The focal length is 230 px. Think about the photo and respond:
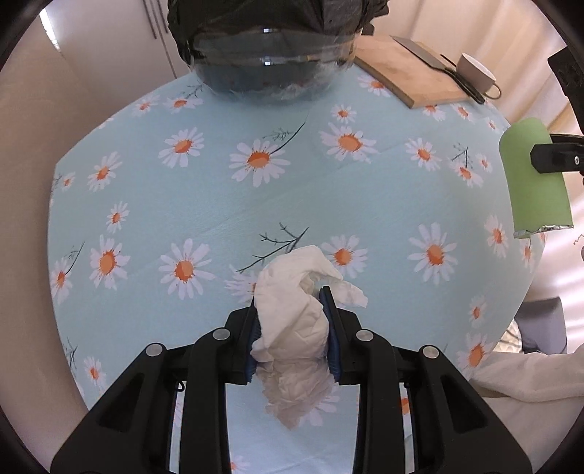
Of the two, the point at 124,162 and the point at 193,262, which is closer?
the point at 193,262

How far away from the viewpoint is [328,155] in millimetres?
230

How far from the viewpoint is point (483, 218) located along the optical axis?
0.22 meters

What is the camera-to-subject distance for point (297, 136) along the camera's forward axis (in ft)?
0.78

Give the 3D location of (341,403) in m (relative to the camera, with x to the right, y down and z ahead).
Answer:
(0.043, 0.145, 0.154)

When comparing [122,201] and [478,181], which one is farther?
[478,181]

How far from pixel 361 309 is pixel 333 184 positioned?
0.12m

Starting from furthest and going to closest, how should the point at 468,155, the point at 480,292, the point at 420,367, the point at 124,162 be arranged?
the point at 468,155 > the point at 124,162 > the point at 480,292 > the point at 420,367

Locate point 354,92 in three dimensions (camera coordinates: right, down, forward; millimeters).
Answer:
(93, -214, 273)

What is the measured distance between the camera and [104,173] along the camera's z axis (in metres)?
0.22

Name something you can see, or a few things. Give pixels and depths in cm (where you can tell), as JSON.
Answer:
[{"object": "crumpled tissue", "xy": [296, 310], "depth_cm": 8.2}, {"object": "tabletop", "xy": [226, 204], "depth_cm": 20.8}, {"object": "lined bin", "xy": [266, 44]}]

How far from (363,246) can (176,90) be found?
35.8cm

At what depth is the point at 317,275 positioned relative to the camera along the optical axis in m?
0.11

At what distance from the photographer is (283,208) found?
0.21m

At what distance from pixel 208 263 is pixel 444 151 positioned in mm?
330

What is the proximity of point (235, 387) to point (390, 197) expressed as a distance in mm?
235

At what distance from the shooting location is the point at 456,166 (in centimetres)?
24.0

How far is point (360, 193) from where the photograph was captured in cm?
21.6
